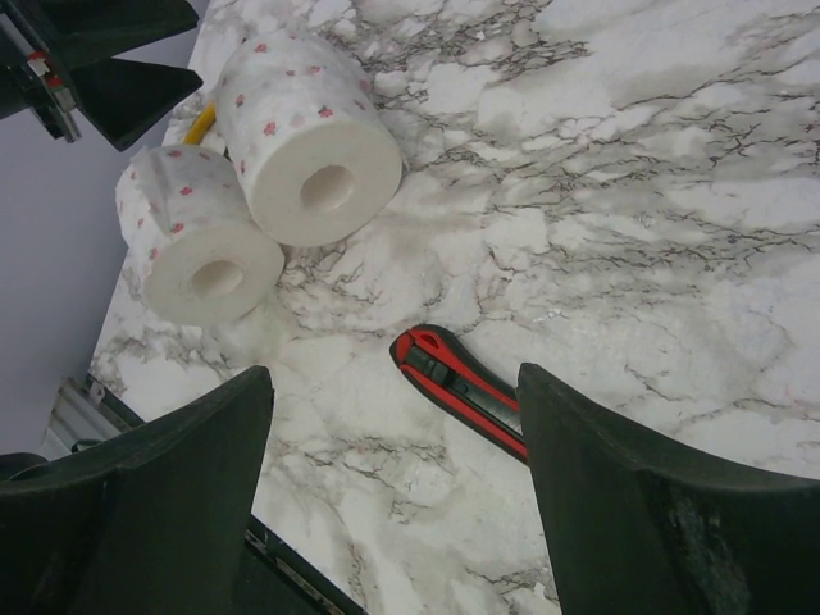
Input: What about the roll near (317, 160), within 40 cm of the jaw tips? Yes or no?
Output: Yes.
Input: Find the left/right offset of the red-and-black utility knife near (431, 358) relative to the tips of the gripper. Measure in cm. Just the number. Count right as positive.
Output: +1.8
Input: Forward gap along the gripper's pointing direction between gripper tips and the red-and-black utility knife? Measure in cm. Just the number.
Output: 9.5
